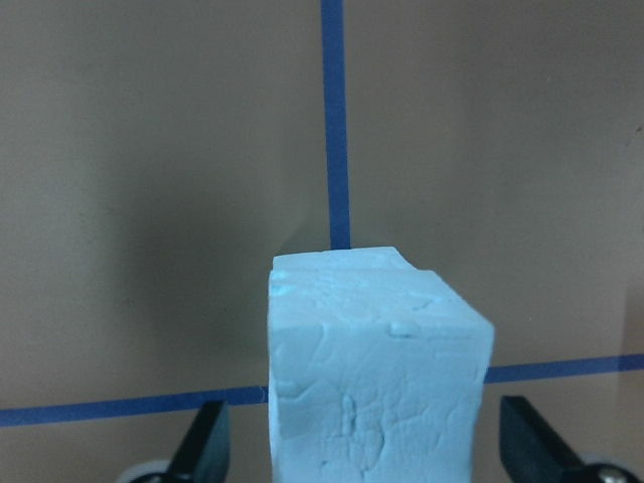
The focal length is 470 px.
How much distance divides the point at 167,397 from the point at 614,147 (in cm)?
26.3

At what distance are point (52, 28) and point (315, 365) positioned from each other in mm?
188

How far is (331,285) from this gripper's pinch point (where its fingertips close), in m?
0.044

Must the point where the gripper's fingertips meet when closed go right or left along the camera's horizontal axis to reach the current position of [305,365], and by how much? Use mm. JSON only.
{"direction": "left", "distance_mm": 17}

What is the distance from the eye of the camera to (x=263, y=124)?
0.218 m

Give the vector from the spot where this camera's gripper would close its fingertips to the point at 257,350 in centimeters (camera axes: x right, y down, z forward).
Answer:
(-4.8, -0.1, 8.4)

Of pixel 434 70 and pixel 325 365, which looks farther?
pixel 434 70

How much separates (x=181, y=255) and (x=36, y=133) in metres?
0.084

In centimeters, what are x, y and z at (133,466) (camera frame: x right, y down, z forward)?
(-10.4, 12.2, 25.4)

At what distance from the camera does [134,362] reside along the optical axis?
0.240m

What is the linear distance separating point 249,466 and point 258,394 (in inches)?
1.77

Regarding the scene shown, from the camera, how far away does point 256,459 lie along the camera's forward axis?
259 mm

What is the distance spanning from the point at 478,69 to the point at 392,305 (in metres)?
0.137

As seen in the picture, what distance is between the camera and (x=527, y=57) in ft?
0.722

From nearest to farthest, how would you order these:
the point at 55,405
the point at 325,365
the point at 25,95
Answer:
the point at 325,365 → the point at 25,95 → the point at 55,405

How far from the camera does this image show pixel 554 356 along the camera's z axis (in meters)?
0.259

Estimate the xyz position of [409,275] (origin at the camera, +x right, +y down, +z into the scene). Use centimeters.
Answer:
(3.5, 1.3, 19.3)

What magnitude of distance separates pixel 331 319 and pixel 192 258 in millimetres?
125

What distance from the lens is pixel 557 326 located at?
25.5 cm

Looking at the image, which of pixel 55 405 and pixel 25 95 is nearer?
pixel 25 95

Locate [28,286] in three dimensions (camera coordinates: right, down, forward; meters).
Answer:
(-0.144, 0.021, 0.227)

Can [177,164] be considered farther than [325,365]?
Yes

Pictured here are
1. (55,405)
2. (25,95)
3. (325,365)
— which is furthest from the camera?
(55,405)

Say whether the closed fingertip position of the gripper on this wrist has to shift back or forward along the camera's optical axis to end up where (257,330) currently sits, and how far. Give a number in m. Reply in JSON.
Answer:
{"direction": "forward", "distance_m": 0.081}

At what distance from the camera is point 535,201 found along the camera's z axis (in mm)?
237

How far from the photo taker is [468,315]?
15.4 centimetres

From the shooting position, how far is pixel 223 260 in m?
0.232
